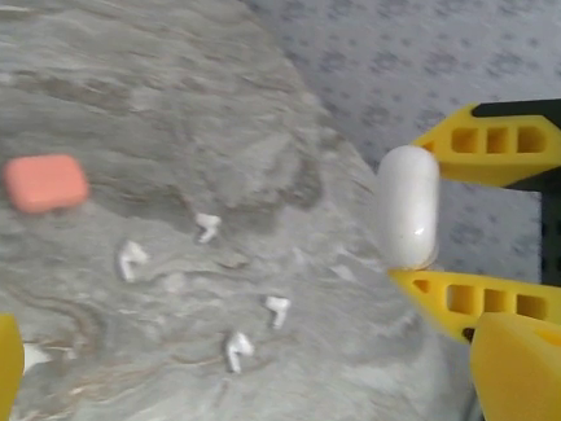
(1) For this image, determine the depth of the earbuds. (in mm)
Solution: The distance between the lens and the earbuds is 484 mm.
(2) Width of the orange-red case please. (in mm)
Solution: Edge to edge, the orange-red case spans 58 mm.
(3) What's the distance from my viewpoint to the orange-red case in mm?
Solution: The orange-red case appears at a camera distance of 374 mm.
